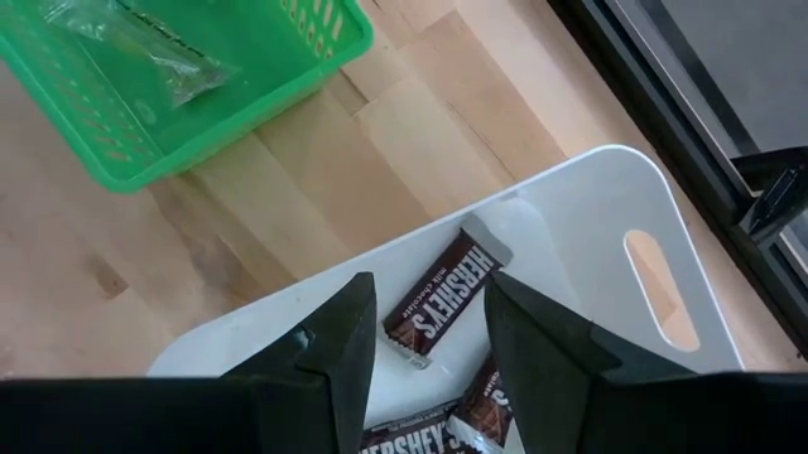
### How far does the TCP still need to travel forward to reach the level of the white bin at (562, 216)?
10.6 centimetres

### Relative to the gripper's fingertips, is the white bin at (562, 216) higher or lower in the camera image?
higher

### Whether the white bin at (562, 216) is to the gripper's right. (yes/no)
yes

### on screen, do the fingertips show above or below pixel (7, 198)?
below

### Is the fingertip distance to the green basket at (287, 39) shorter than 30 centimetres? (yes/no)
yes

